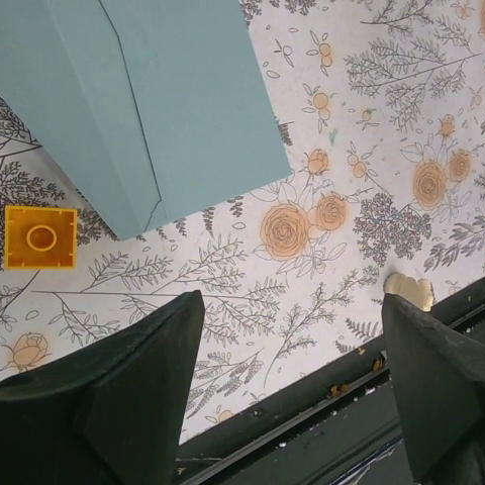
Question: Would the gripper have to move left or right to meet the envelope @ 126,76?
1) left 2) right
Answer: 1

Question: How should I move, left or right, to get my gripper in line with the small yellow rectangular block @ 40,227?
1) left 2) right
Answer: 1

Question: what is distance of the envelope to the camera
1) 251 mm 2) 125 mm
Answer: 1

Question: Can you tell how far the small yellow rectangular block @ 40,227 is from the camera?
1) 1558 mm 2) 423 mm 3) 812 mm 4) 221 mm
Answer: 4

